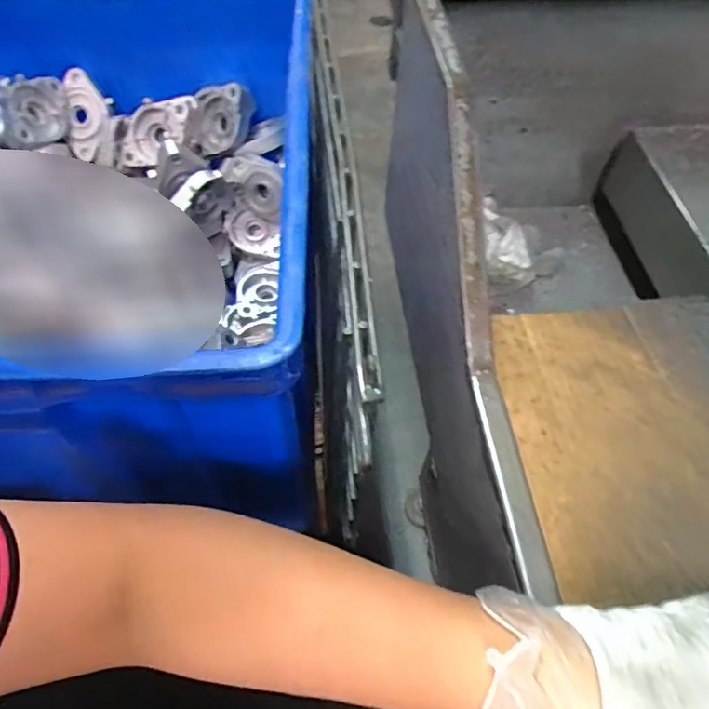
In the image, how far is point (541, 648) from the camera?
0.762ft

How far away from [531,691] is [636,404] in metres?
0.22

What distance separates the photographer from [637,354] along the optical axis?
40.5cm

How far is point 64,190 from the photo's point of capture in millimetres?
634

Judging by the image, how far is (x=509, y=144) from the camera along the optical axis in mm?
612

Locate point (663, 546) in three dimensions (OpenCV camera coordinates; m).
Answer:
(0.177, 0.110, 0.326)

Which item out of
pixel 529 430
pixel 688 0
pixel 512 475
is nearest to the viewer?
pixel 512 475

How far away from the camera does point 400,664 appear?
249 mm

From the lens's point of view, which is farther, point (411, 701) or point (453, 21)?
point (453, 21)

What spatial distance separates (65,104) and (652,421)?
679 mm

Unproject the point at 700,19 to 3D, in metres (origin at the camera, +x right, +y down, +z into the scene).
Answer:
(0.305, -0.296, 0.503)

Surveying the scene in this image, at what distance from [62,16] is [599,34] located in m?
0.55

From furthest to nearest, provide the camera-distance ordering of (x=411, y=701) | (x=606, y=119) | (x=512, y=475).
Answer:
1. (x=606, y=119)
2. (x=512, y=475)
3. (x=411, y=701)

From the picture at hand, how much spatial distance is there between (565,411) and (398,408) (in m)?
1.04

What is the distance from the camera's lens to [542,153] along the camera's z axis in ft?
2.06

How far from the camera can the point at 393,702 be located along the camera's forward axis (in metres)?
0.26

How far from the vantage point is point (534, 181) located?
66.2 cm

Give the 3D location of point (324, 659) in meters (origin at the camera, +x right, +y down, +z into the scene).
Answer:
(-0.014, 0.139, 0.261)

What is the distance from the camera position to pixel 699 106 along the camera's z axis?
59.2 cm

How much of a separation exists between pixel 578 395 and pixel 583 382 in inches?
0.45

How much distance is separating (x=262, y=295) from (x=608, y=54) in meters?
0.43

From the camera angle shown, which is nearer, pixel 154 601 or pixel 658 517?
pixel 154 601

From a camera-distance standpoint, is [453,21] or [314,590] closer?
[314,590]
